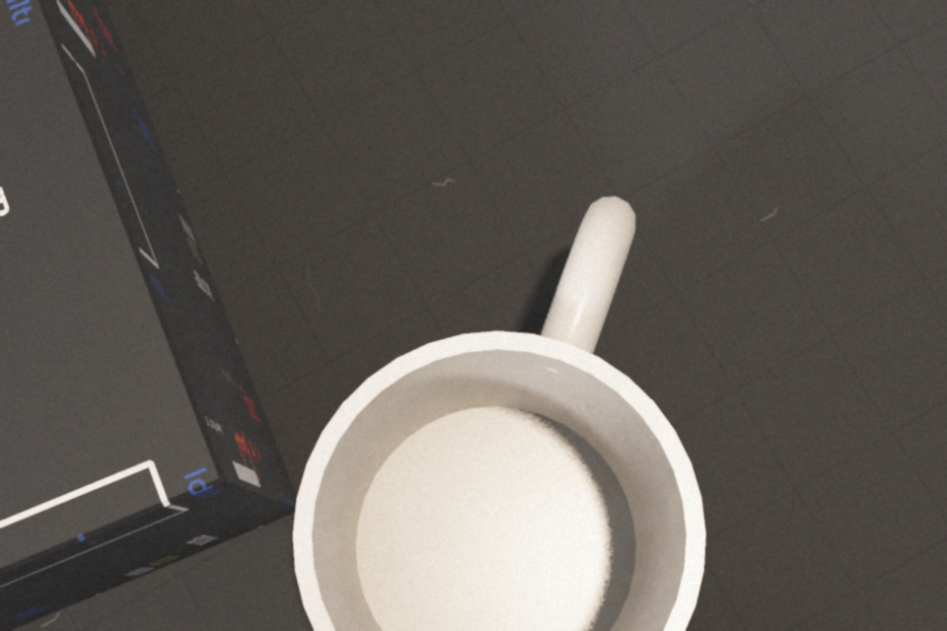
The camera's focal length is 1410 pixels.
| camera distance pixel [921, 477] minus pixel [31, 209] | 0.085 metres |
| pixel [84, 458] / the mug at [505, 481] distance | 0.114 metres |
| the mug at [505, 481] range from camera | 0.314 metres |
